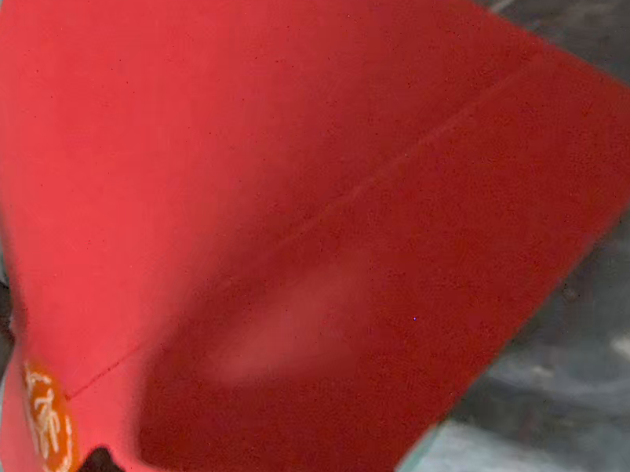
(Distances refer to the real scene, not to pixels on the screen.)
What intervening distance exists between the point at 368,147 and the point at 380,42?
0.015 metres

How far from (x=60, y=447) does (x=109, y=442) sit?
15 millimetres

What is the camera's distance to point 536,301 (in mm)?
85

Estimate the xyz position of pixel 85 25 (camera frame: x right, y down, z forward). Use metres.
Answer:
(-0.045, -0.039, 0.095)

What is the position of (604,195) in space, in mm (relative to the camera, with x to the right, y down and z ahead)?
(38, -6, 78)

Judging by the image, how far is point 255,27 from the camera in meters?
0.082

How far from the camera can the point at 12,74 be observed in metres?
0.109

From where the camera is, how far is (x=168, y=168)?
0.315 ft

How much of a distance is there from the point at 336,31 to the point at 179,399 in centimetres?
7.1

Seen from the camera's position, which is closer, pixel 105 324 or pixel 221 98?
pixel 221 98

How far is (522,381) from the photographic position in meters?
0.098

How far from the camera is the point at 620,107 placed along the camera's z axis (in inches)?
2.89

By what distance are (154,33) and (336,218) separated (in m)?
0.045

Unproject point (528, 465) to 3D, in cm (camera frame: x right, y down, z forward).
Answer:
(3.7, 3.7, 10.5)

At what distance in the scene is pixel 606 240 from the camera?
0.082 m

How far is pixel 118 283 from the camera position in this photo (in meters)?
0.107

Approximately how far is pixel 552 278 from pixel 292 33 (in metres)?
0.051

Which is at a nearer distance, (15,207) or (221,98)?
(221,98)

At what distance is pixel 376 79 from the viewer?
79mm

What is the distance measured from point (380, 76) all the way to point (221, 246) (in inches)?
1.57
